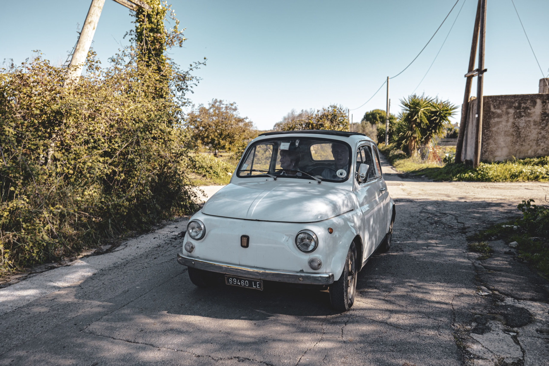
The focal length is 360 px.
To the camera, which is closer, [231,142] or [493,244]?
[493,244]

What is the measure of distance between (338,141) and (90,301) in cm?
353

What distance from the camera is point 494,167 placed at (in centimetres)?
1508

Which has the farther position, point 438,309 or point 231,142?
point 231,142

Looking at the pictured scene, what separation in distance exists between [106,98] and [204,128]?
727 inches

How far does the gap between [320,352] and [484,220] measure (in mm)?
6362

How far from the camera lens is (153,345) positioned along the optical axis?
3.13 metres

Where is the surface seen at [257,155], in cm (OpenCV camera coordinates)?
(-24, -38, 505)

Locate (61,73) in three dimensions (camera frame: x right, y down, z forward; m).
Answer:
(-3.66, -1.88, 6.21)

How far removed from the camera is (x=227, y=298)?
411cm

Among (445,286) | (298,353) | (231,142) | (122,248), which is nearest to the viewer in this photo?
(298,353)

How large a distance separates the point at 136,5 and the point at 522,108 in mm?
15700

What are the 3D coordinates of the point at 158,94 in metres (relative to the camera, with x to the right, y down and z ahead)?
(-2.75, -2.09, 8.59)

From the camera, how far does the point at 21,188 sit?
5.20 meters

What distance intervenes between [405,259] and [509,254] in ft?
5.37

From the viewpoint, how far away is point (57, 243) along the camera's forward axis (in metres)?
5.34

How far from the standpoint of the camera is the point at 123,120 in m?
6.77

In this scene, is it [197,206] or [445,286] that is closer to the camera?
[445,286]

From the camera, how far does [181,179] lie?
8.27 metres

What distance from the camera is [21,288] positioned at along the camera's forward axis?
14.4 ft

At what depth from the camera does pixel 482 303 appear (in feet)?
12.9

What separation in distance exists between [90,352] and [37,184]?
3352 mm

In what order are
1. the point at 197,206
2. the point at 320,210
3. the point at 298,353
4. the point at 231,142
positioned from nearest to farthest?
the point at 298,353 < the point at 320,210 < the point at 197,206 < the point at 231,142
